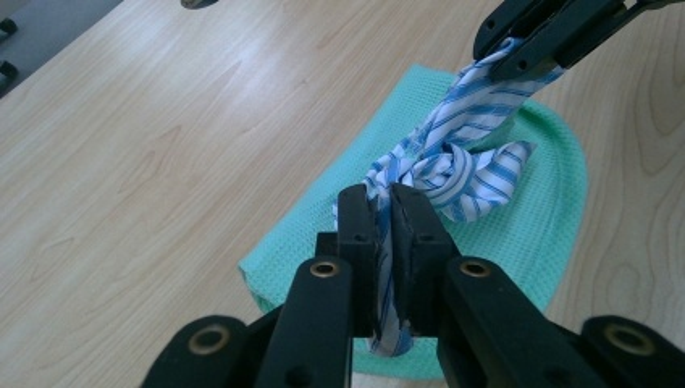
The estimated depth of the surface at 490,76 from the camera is 0.130 m.
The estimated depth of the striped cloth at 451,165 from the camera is 0.101 m.
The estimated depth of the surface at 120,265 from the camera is 0.204 m.
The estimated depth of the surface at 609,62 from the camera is 0.216 m.
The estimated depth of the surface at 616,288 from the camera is 0.155 m.
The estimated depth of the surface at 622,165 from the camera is 0.182 m.
